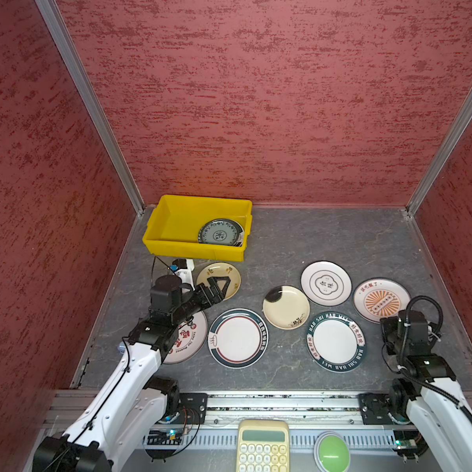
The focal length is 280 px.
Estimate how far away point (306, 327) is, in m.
0.893
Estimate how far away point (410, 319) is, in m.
0.653
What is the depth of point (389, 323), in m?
0.778
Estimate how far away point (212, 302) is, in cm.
71.7
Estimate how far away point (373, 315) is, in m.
0.913
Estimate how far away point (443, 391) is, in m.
0.550
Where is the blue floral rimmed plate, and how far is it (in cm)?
(214, 231), 113.8 cm
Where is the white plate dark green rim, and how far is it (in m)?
(239, 241), 1.105 m
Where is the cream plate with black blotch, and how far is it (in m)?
(284, 307), 0.938 m
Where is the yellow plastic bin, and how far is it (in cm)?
(175, 223), 118.3 cm
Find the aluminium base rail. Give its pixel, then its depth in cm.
(304, 417), 74.3 cm
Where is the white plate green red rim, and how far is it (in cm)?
(238, 338), 86.9 cm
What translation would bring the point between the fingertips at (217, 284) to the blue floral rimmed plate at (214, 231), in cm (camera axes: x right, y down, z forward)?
-6.4, -15.3, 31.8
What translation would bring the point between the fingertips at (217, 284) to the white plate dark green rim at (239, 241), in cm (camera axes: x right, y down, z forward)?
3.9, -11.6, 28.5
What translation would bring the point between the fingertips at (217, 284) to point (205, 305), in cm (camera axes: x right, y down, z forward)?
-1.5, 3.7, -9.9
